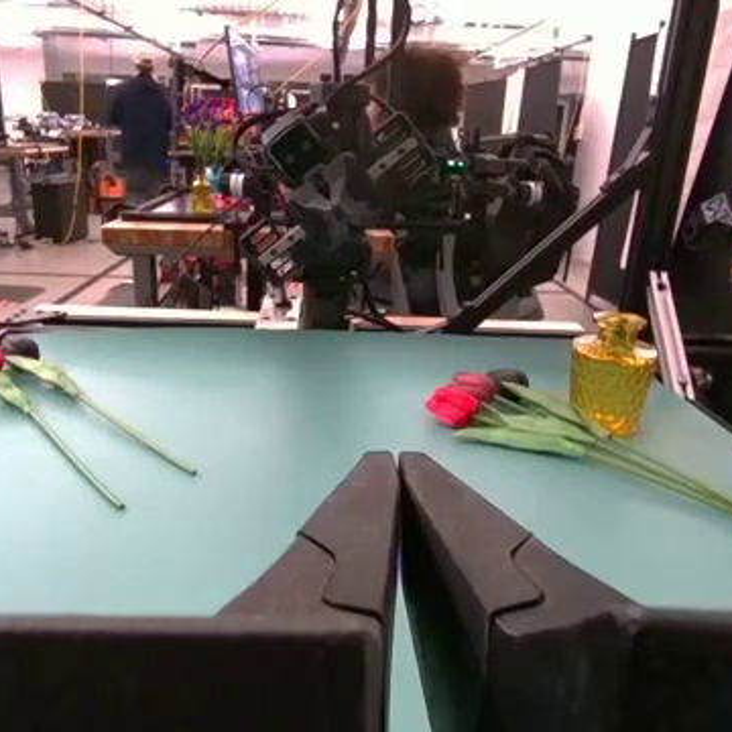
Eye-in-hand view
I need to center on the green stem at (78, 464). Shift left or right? left
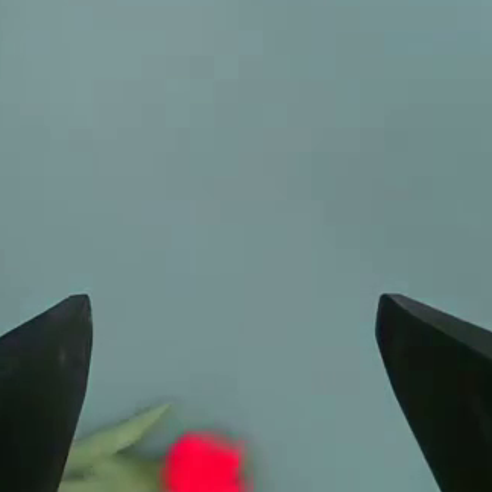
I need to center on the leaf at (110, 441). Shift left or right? left
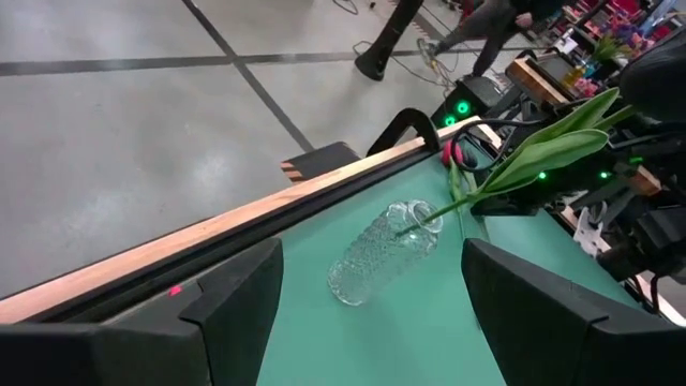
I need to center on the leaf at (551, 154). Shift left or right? right
